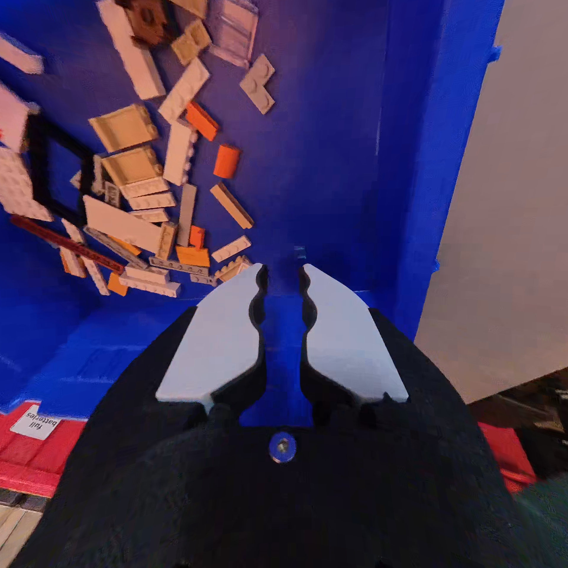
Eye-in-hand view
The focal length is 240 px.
[request] How much farther into the scene does pixel (201,9) lie than pixel (464,100) (m)? Number only.
[reply] 0.023
[request] depth from camera for pixel (56,256)
(in m) Number only.
[reply] 0.204
[request] How far from the camera would you say pixel (428,23) is (m)? Number only.
[reply] 0.070
[request] Which of these is closer to the viewer: pixel (450,393) or pixel (24,352)?
[reply] pixel (450,393)
[request] From where this photo was taken, how far away is pixel (217,340) (m)? Number only.
[reply] 0.080
